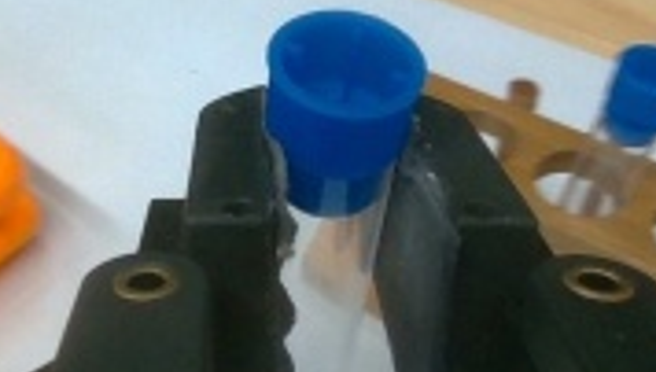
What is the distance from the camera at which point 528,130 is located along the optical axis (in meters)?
0.222

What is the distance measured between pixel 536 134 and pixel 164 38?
0.736ft

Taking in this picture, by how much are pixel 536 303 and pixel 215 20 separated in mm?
350

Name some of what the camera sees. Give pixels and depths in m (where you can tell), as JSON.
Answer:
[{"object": "white worktop", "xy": [75, 27], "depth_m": 0.396}, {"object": "clear blue-capped tube", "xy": [333, 230]}]

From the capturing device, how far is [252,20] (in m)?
0.397

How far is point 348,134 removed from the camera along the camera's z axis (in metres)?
0.072

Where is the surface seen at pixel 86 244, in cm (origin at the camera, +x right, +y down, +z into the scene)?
(-9.4, 2.3, 30.6)

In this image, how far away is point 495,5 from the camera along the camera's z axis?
0.433 metres

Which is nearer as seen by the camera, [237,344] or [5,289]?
[237,344]

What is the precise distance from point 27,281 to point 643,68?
0.730ft

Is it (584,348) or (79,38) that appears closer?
(584,348)

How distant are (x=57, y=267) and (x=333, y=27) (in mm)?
252

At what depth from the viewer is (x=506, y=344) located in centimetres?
7.9

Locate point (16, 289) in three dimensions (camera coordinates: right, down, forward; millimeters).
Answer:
(-116, 39, 292)

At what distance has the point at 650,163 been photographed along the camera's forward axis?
0.701 ft

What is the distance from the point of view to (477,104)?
230 mm

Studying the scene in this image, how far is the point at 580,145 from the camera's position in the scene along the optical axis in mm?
218

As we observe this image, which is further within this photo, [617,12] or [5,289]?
[617,12]
